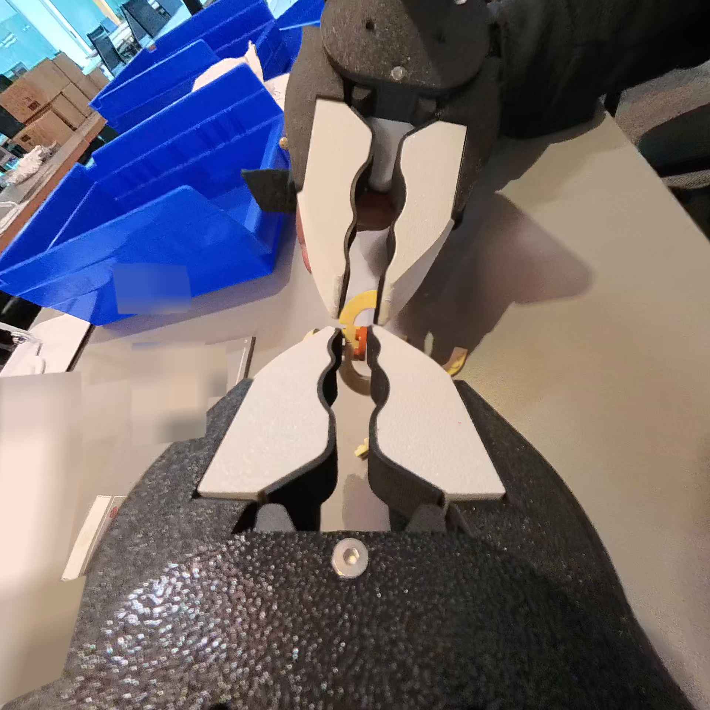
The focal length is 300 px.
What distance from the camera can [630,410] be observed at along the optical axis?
0.140 meters

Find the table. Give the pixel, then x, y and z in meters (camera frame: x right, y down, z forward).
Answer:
(576, 345), at (0.120, -0.005, 0.162)

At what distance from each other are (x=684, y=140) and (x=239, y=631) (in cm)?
50.2

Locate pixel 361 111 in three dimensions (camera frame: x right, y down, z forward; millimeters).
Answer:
(3, -110, 134)

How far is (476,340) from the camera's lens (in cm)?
18.5

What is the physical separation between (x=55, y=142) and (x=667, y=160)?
8.955ft

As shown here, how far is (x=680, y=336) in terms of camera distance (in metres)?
0.146

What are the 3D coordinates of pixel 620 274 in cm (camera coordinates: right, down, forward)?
(15.2, -4.6, 17.0)

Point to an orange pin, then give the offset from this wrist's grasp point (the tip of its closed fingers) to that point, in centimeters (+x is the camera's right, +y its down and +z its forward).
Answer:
(360,342), offset (0.3, 0.5, -1.4)

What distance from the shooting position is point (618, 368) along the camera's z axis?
150mm

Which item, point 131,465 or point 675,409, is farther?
point 131,465

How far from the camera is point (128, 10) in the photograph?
3.019 metres

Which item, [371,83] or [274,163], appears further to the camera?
[274,163]

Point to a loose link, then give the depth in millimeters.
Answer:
(457, 359), 180 millimeters

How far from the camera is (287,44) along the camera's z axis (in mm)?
581

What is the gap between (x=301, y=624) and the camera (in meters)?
0.042

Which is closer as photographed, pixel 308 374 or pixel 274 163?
pixel 308 374

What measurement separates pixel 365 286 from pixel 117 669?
0.745 feet

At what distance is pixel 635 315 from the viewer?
0.158 m

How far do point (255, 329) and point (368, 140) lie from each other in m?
0.180

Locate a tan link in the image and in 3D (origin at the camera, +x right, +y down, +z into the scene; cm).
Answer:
[357, 305], at (0.1, -2.2, 13.2)
